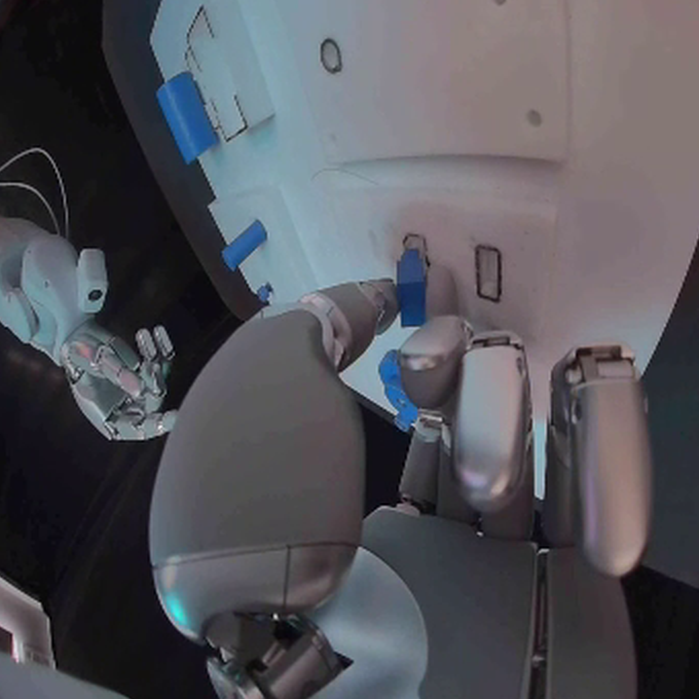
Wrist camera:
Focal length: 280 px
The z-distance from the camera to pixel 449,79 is 7.3 cm.
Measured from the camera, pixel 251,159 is 19.6 cm away.
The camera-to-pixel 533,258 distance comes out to 9.1 cm.
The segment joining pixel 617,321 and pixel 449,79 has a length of 10.0 cm.
